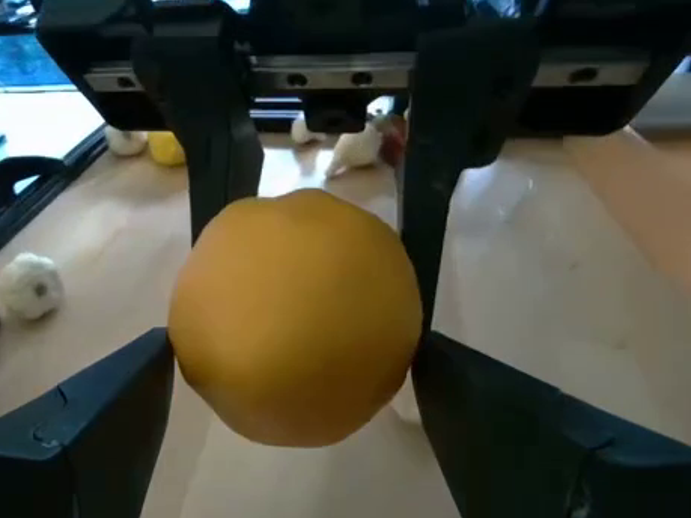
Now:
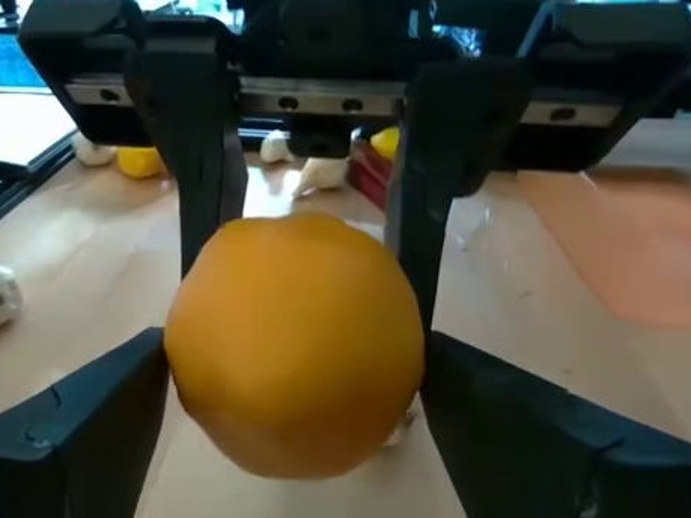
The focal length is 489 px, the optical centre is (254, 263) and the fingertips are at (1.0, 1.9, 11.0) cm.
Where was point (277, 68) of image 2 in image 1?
[284, 45]
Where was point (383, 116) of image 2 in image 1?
[396, 88]
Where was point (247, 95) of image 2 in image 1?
[256, 74]
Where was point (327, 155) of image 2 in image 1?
[343, 131]
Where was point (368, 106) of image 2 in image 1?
[378, 78]
